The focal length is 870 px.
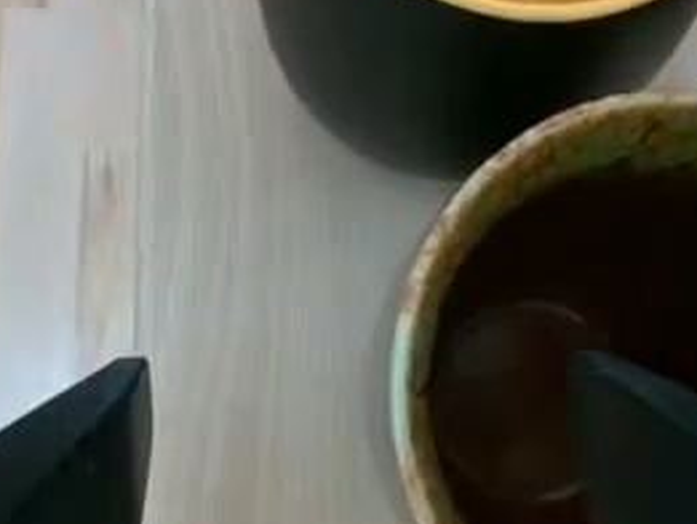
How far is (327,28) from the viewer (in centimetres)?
18.0

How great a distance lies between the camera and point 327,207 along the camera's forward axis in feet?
0.84

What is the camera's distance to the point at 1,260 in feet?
1.28

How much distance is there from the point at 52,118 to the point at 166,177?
0.18m

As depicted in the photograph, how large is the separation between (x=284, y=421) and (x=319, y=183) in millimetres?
70

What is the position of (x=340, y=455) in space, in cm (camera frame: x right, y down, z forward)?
(-0.3, 5.4, 24.6)

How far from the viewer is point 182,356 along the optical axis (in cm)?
24.5

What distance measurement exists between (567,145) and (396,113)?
47 mm

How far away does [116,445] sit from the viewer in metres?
0.09

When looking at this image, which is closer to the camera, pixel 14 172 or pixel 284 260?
pixel 284 260

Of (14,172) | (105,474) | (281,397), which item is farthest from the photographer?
(14,172)

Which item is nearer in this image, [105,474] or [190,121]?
[105,474]

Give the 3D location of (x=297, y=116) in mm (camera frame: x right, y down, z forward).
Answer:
(-16, -44, 261)

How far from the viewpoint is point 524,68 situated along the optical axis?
16.7 centimetres

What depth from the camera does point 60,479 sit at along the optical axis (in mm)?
72

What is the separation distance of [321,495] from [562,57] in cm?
13.8

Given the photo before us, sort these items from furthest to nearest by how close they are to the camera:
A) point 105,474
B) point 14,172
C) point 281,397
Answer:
point 14,172 > point 281,397 > point 105,474

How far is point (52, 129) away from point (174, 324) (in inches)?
7.86

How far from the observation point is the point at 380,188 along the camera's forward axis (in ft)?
0.85

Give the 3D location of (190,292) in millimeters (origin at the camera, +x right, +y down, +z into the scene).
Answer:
(-46, 9, 248)

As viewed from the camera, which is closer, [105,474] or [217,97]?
[105,474]

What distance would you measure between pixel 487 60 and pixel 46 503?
124 millimetres

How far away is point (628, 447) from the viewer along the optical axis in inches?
3.65
